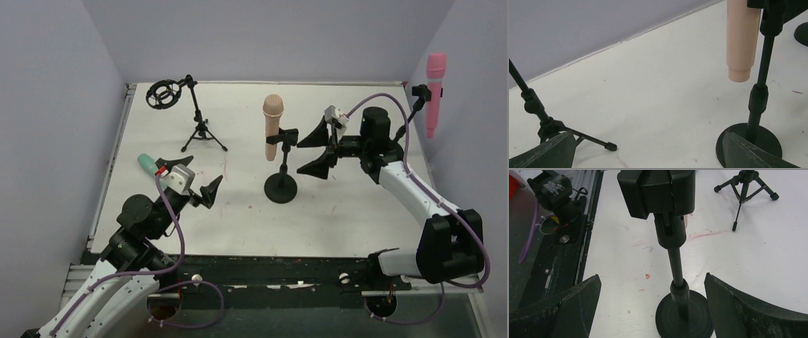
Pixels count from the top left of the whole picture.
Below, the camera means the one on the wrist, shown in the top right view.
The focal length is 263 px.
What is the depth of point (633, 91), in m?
0.606
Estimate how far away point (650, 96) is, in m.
0.586
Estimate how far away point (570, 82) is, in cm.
65.7
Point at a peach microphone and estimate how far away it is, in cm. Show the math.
Location: (743, 16)
Edge pixels: (727, 11), (760, 12)
Apparent size = sqrt((760 - 727)^2 + (12 - 11)^2) = 33 px
Actual size ≈ 3.1 cm
Depth = focal length * actual size / apparent size = 263 * 3.1 / 33 = 24.7 cm
